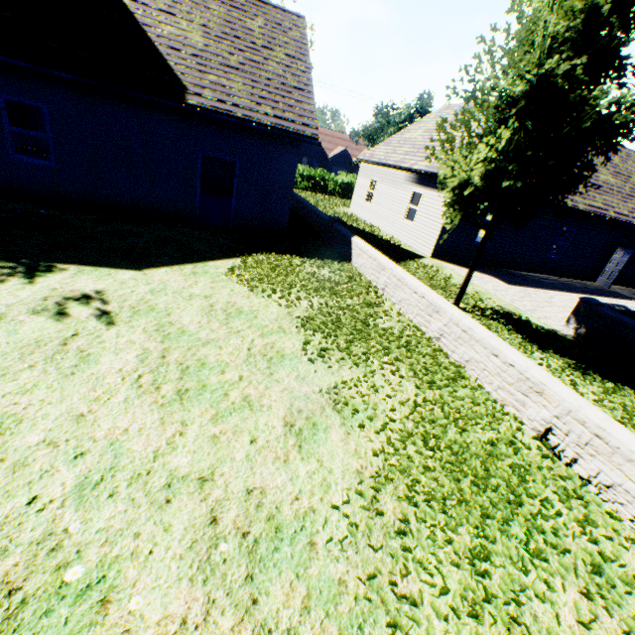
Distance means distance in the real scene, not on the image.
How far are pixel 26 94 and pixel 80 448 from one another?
10.5 metres

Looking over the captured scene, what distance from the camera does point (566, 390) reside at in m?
4.36

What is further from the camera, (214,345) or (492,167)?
(492,167)

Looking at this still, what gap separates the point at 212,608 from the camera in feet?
7.21

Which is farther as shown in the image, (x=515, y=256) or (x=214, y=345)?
(x=515, y=256)

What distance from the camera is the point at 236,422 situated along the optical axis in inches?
145

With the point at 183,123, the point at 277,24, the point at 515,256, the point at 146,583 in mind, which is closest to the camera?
the point at 146,583

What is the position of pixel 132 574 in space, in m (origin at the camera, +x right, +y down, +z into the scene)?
(-1.32, 1.84, 2.26)

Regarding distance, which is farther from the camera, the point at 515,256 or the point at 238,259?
the point at 515,256

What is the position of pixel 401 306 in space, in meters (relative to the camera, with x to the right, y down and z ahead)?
(2.08, -0.28, 7.88)

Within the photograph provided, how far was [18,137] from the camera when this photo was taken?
16.1 m

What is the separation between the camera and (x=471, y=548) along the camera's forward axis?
9.46ft

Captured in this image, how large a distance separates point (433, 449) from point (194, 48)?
13168 mm

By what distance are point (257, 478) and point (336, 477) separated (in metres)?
0.82

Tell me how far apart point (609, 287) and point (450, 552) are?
22.5 m

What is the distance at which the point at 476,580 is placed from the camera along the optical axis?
272cm

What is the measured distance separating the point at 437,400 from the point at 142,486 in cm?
395

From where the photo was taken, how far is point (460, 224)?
559 inches

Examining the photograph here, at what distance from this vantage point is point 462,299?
9742mm

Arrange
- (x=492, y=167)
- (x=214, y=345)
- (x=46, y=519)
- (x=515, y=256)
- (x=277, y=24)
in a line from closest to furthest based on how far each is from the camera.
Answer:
(x=46, y=519) → (x=214, y=345) → (x=492, y=167) → (x=277, y=24) → (x=515, y=256)

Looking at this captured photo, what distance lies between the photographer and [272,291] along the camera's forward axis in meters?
7.12

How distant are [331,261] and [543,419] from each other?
7243mm

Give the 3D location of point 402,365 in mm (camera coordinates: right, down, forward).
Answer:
(1501, 851, 5617)
